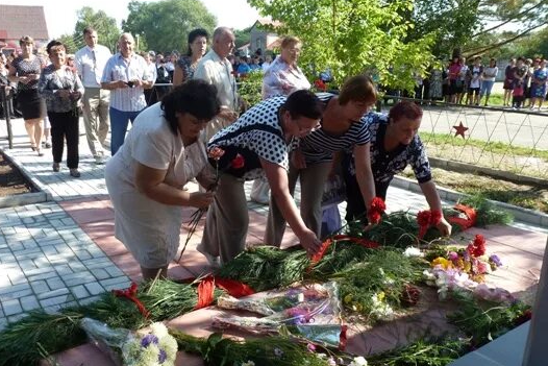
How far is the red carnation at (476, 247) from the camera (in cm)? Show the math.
Edges: (476, 234), (476, 257)
True size ≈ 13.9 cm
Size in the image = 257 - 234 = 23 px
Focal length ≈ 490 px
Distance = focal length × true size / size in the image = 490 × 13.9 / 23 = 296.1 cm
